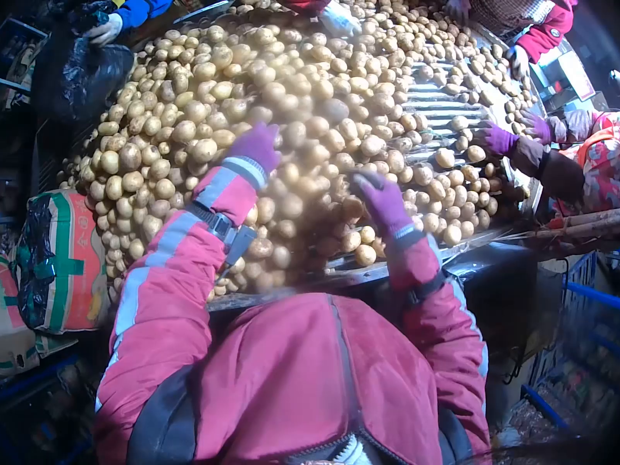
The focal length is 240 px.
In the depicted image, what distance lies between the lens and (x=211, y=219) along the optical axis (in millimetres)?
326

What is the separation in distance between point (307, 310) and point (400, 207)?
0.217 metres

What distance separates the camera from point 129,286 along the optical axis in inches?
8.45

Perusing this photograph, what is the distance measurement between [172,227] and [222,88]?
1.249 feet

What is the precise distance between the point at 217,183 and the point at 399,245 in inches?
11.48

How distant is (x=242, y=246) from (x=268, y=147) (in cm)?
19.5

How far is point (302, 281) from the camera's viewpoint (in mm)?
541

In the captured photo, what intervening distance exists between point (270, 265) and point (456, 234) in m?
0.452

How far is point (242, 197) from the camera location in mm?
358

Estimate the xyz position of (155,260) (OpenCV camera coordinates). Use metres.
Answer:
(-0.197, 0.036, 0.259)

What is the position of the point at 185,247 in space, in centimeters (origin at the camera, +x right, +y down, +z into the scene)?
(-16.3, 2.0, 28.1)

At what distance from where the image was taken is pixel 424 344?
29.7 cm

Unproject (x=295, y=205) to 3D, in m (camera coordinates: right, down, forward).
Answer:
(-0.030, -0.056, 0.496)

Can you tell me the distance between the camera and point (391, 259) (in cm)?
37.3

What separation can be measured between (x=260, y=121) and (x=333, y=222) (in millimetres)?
263

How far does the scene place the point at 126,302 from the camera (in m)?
0.200

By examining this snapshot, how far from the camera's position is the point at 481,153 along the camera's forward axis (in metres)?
0.526

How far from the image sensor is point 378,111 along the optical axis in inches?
20.55
